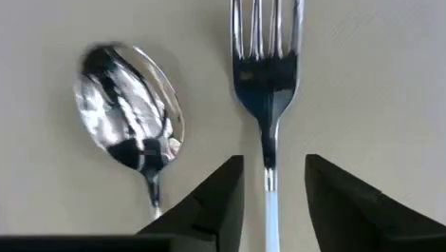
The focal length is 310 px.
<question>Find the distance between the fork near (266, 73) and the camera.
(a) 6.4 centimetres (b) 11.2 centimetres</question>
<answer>(b)</answer>
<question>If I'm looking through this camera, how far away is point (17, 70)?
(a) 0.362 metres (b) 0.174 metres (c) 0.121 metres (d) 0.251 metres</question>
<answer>(c)</answer>
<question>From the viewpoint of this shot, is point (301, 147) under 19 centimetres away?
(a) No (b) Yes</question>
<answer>(b)</answer>
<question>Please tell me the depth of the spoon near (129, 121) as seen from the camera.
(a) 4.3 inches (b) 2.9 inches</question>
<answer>(a)</answer>
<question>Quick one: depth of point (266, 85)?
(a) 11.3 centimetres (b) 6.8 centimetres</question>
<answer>(a)</answer>
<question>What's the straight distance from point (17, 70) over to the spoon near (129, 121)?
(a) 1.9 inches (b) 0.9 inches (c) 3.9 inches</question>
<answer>(a)</answer>
